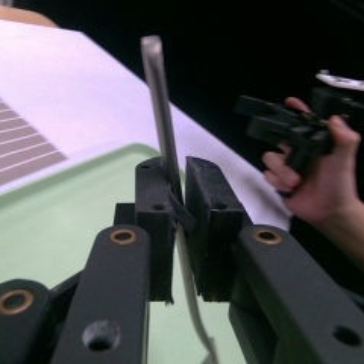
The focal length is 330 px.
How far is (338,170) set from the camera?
0.414 m

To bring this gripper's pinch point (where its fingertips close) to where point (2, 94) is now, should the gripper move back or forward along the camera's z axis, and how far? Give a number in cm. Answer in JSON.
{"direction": "forward", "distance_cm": 19.6}

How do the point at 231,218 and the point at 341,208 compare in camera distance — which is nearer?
the point at 231,218

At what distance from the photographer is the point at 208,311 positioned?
0.847 ft

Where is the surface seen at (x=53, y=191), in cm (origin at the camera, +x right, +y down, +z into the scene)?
(-10.0, 0.8, 24.7)

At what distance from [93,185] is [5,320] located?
23.9 centimetres

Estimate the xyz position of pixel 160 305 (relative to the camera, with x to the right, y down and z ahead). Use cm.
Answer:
(-1.6, 8.7, 23.1)

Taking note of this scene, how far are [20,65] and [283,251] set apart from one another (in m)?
0.407

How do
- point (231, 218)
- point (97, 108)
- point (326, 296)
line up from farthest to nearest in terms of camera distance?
1. point (97, 108)
2. point (231, 218)
3. point (326, 296)

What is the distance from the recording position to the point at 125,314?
0.166ft

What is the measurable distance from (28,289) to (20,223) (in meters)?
0.170

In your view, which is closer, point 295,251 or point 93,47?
point 295,251

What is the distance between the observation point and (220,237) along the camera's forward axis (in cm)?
8.1

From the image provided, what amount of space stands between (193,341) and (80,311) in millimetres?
198

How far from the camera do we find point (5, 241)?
19.1 cm

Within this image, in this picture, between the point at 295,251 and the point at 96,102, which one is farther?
the point at 96,102

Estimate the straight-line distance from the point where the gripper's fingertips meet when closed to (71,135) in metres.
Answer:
0.250

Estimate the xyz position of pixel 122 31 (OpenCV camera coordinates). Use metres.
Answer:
(-0.219, -0.549, 1.175)

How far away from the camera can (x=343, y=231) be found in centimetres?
43.8

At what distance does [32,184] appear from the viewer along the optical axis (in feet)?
0.749

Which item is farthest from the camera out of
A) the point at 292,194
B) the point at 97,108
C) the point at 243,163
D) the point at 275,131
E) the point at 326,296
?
the point at 243,163

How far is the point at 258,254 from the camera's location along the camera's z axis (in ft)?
0.225

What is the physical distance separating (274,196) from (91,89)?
0.316 meters

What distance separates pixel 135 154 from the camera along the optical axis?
369 millimetres

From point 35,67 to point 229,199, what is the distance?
0.398m

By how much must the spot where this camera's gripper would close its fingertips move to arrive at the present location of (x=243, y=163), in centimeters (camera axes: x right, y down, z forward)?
(10.5, -3.9, 45.3)

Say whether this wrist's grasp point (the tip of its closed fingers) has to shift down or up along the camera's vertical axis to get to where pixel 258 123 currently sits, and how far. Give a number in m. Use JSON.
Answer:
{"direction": "up", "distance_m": 0.073}
